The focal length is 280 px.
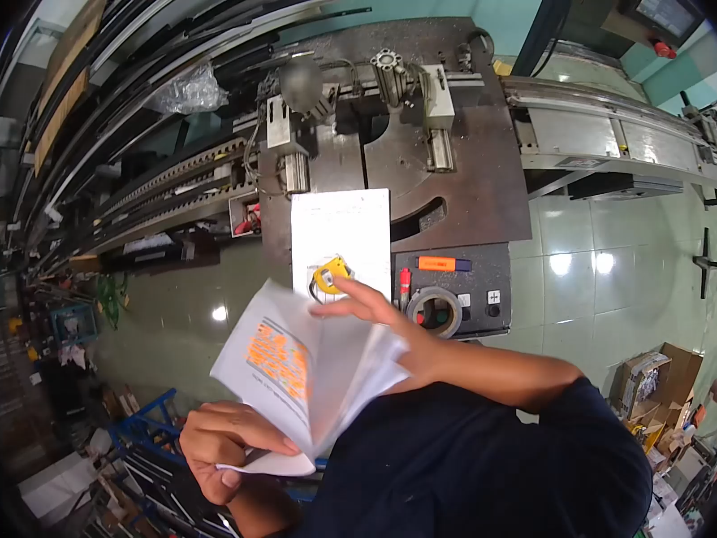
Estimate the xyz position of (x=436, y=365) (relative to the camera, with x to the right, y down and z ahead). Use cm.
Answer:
(8.7, 10.8, 29.0)

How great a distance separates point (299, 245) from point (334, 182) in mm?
152

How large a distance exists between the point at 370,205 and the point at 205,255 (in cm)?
159.8

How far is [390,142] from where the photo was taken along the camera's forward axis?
0.535m

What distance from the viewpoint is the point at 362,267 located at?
1.844 ft

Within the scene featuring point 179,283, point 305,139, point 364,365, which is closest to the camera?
point 364,365

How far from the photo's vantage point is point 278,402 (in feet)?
0.511

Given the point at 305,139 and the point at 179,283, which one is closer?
the point at 305,139

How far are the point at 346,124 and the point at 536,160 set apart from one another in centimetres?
45.1

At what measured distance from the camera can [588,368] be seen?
4.152ft

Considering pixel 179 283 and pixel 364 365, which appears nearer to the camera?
pixel 364 365

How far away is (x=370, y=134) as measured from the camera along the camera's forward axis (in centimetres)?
65.9

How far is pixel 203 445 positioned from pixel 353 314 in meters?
0.205

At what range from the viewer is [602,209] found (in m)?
1.148

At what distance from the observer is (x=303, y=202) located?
566 mm

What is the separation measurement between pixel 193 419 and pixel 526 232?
63.1 cm

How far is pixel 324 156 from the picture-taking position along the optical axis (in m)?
0.562

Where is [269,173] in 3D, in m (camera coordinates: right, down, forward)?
(-0.203, -0.218, 0.582)

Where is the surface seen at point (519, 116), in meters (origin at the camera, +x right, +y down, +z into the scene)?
(0.418, -0.399, 0.549)

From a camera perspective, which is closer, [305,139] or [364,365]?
[364,365]

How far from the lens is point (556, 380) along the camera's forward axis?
0.928 ft

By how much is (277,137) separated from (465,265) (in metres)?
0.458

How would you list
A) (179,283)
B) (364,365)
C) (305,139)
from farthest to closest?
(179,283) > (305,139) > (364,365)
